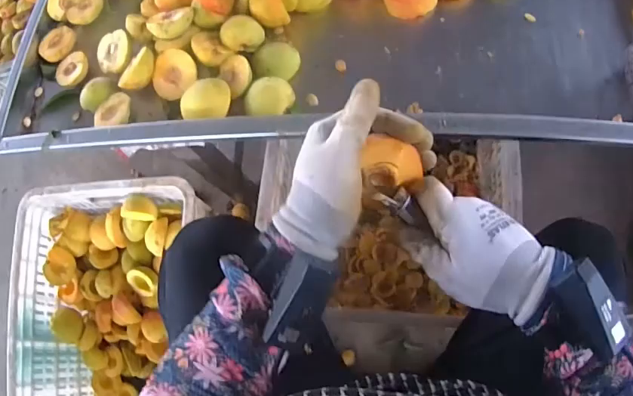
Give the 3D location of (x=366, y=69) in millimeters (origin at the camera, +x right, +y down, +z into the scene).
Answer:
(59, -151, 530)

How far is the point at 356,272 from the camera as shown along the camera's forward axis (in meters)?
0.742

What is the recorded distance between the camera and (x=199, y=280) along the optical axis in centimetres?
45.9

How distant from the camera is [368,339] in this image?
827mm

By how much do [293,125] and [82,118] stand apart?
1.065 feet

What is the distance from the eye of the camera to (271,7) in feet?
1.728

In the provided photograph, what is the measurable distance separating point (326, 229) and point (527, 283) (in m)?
0.155

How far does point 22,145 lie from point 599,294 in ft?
2.156

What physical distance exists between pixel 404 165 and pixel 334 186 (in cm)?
6.3

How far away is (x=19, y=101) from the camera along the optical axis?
57.5 cm

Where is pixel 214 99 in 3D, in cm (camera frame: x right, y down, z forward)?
(-11.6, -11.2, 51.2)

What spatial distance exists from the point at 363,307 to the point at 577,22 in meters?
0.537

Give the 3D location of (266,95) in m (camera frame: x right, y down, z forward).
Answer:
(-0.055, -0.113, 0.504)

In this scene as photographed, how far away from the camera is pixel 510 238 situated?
32.7 centimetres

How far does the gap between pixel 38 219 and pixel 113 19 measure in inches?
14.76

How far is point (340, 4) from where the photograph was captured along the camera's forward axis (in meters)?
0.588

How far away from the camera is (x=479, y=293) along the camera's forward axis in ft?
1.039

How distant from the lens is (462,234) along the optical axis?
0.324 m
